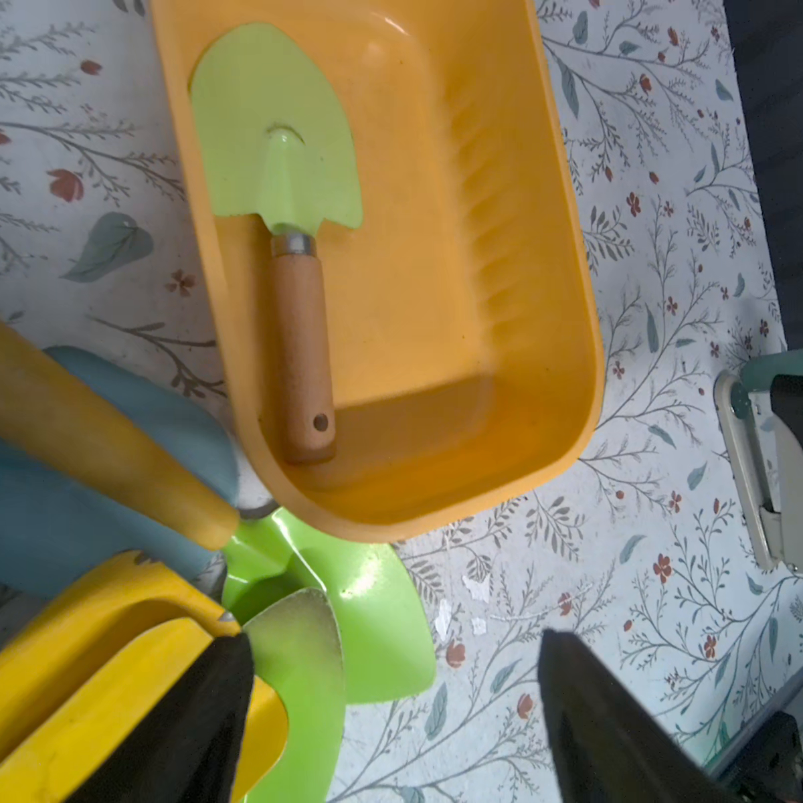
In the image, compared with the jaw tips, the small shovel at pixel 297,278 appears higher.
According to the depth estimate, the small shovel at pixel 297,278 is 17.9 cm from the camera.
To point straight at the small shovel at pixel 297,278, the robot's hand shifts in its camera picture up.
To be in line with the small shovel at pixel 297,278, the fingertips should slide 3.6 cm left.
